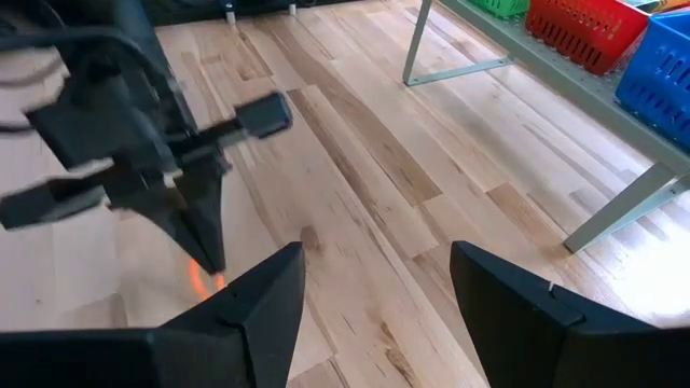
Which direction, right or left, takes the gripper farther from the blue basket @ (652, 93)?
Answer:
Left
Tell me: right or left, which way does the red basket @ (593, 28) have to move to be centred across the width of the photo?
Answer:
Left
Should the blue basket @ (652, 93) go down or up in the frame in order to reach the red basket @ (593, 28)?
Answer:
Up
